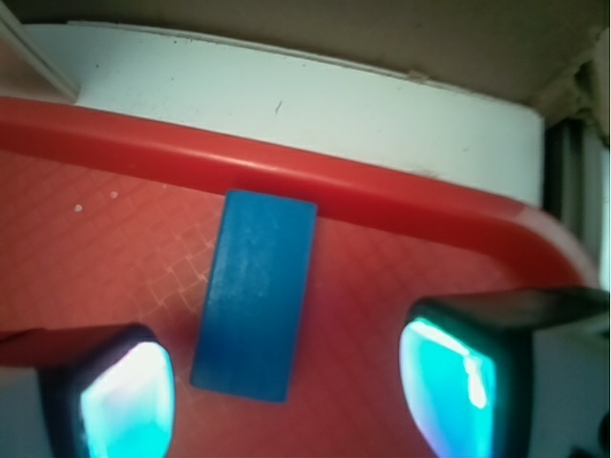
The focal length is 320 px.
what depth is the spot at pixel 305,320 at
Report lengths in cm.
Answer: about 10.5 centimetres
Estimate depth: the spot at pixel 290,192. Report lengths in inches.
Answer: about 4.1 inches
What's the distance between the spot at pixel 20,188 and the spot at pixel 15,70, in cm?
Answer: about 4.3 centimetres
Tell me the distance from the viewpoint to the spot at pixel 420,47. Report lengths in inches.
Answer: about 4.7 inches
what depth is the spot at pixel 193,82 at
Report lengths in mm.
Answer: about 127 millimetres
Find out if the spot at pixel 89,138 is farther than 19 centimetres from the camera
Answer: no
